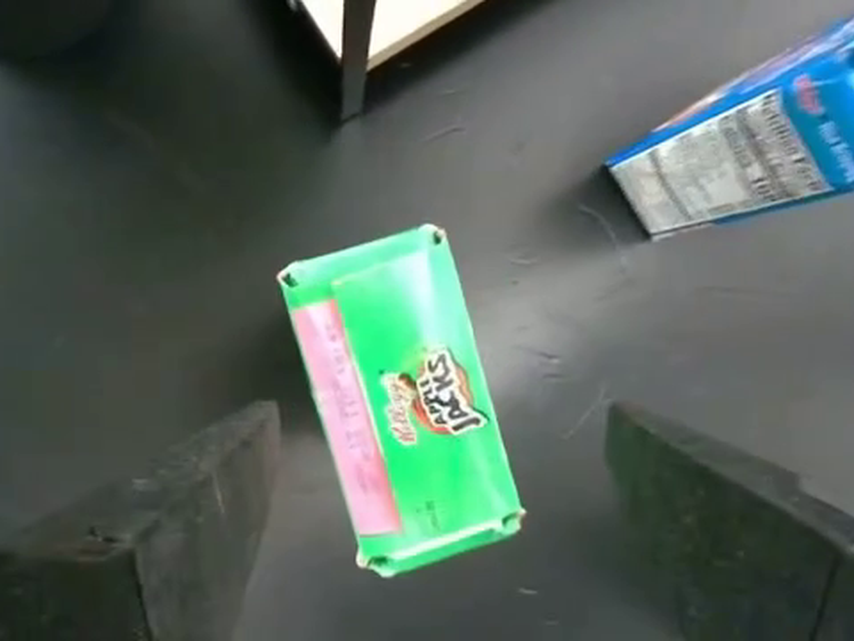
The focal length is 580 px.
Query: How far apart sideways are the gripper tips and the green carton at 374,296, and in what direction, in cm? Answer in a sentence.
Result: I need to move sideways to line up with the green carton at 374,296, and the move is 1.4 cm left.
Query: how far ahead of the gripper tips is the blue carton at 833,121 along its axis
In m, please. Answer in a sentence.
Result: In the gripper's forward direction, the gap from the tips to the blue carton at 833,121 measures 0.070 m.
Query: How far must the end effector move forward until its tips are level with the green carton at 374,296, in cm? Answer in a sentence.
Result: Looking down the gripper's axis, the fingertips are behind the green carton at 374,296 by 3.1 cm.
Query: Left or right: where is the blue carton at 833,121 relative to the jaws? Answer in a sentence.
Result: The lateral correction needed for the blue carton at 833,121 is to the right.
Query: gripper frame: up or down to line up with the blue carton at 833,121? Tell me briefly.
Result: Move the gripper up.
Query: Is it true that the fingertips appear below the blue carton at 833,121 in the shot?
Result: Yes.
